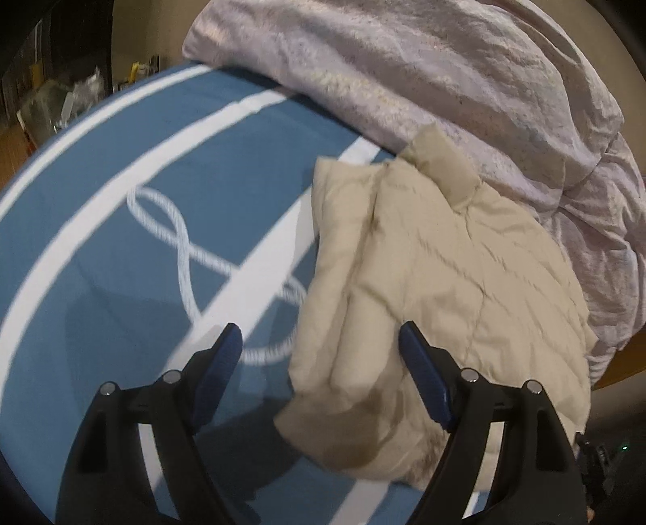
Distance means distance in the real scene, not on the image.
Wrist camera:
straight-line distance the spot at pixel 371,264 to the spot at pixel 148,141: 8 inches.
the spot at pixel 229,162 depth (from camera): 7 inches.
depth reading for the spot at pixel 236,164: 7 inches.
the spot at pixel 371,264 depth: 5 inches.
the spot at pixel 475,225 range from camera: 8 inches.
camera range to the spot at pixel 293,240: 7 inches.
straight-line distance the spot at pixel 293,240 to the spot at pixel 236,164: 3 inches.
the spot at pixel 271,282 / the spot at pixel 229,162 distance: 4 inches.
